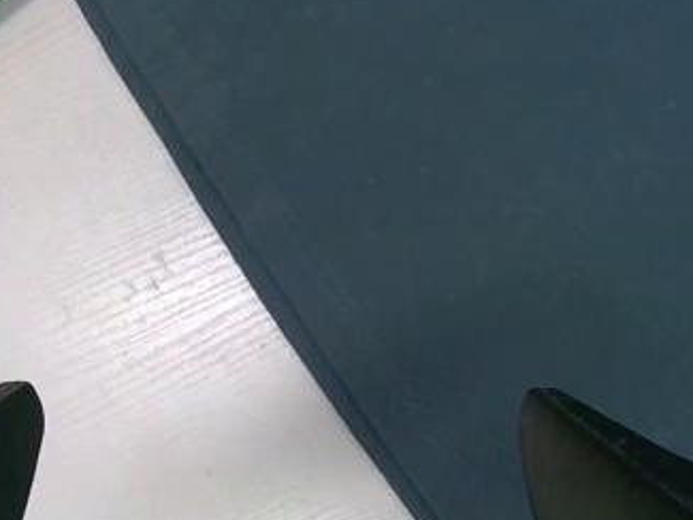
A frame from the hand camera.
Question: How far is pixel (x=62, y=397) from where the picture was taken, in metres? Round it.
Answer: approx. 0.34 metres

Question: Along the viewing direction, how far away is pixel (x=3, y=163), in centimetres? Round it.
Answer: approx. 35 centimetres

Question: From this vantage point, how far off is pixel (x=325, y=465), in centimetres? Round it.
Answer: approx. 34 centimetres

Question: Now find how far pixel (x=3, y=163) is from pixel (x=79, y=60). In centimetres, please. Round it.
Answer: approx. 5 centimetres

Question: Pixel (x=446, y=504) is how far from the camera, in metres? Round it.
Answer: approx. 0.34 metres

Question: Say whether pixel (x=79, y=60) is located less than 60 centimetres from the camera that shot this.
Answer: yes

